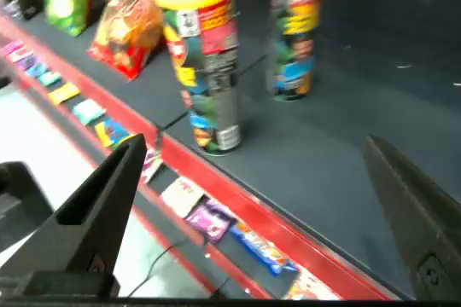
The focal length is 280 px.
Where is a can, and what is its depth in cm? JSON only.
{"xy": [294, 13], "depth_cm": 32.8}
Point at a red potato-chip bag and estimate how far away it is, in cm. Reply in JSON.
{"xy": [127, 37], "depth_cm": 51.2}
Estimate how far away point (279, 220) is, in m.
0.309
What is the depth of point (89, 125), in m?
1.083
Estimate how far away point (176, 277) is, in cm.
120.5
